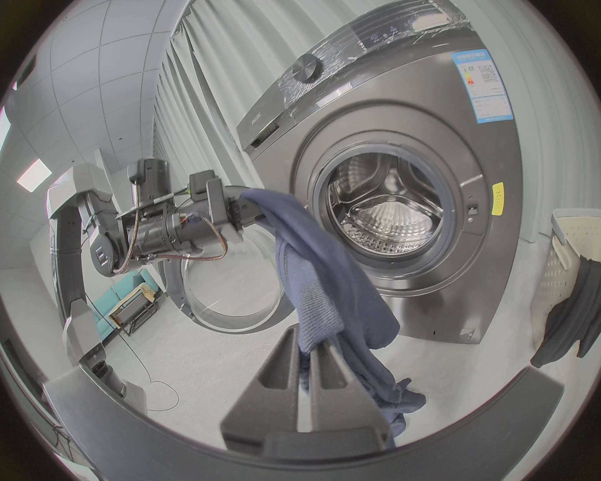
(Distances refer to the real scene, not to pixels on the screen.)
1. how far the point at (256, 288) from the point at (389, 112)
507 mm
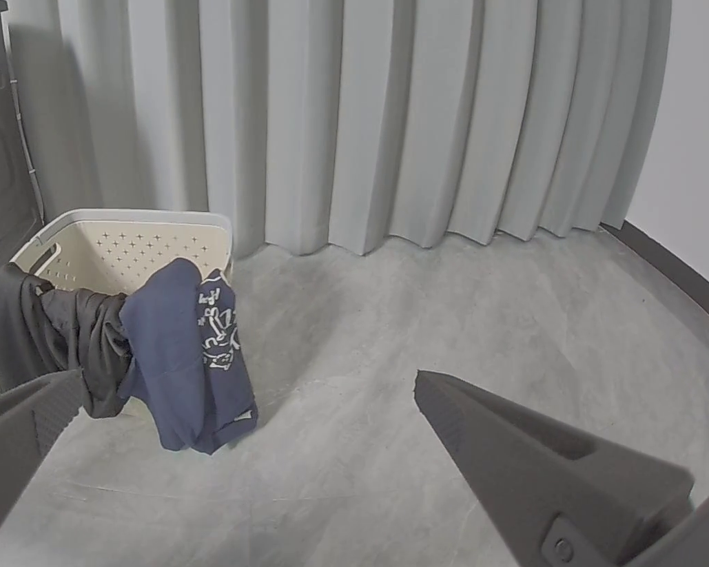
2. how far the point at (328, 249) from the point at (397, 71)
625 mm
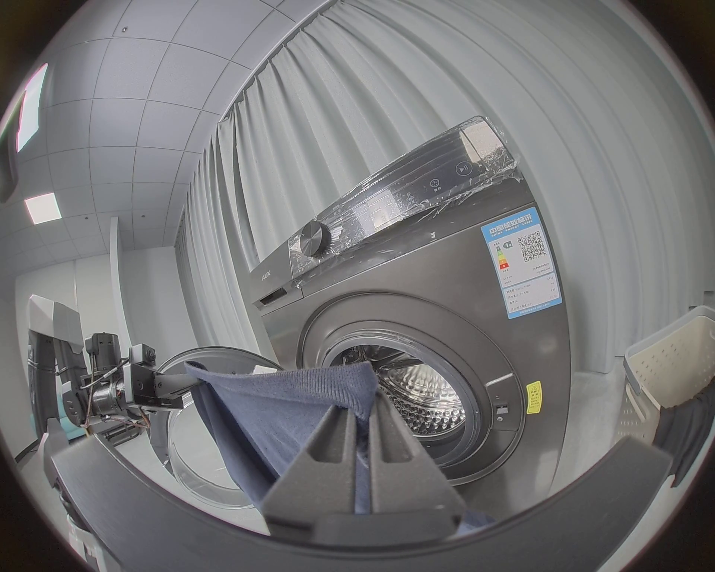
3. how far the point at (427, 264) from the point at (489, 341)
125 mm
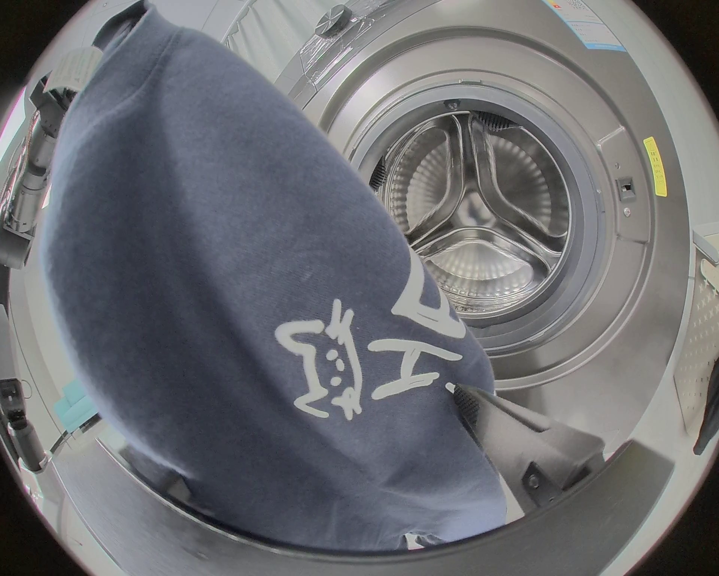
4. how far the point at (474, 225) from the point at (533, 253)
159 mm
